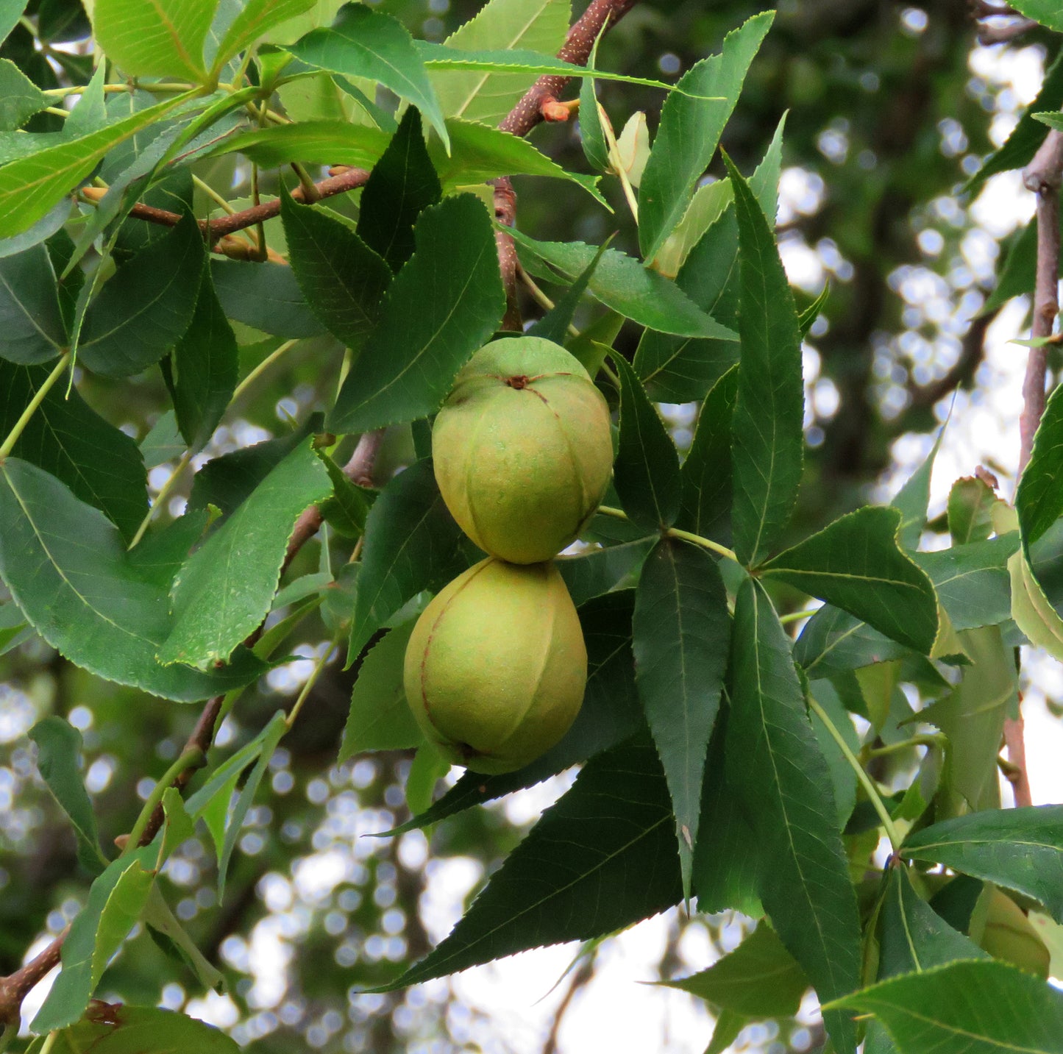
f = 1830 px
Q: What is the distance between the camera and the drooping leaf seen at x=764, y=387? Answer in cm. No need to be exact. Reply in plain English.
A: Measured from the camera, the drooping leaf seen at x=764, y=387 is 31 centimeters away.
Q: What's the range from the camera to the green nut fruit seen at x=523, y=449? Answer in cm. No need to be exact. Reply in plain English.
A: The scene depth at the green nut fruit seen at x=523, y=449 is 29 centimeters.
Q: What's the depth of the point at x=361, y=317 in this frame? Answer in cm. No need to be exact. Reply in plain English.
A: The point at x=361, y=317 has a depth from the camera of 31 centimeters.
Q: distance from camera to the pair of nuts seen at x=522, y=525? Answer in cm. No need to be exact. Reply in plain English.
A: The pair of nuts seen at x=522, y=525 sits 30 centimeters from the camera.
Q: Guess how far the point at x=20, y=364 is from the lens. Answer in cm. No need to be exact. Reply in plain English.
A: The point at x=20, y=364 has a depth from the camera of 34 centimeters.
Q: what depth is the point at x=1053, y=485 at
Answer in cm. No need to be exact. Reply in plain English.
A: Relative to the camera, the point at x=1053, y=485 sits at a depth of 31 centimeters.
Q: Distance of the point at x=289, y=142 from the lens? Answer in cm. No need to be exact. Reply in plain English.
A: The range from the camera to the point at x=289, y=142 is 31 centimeters.
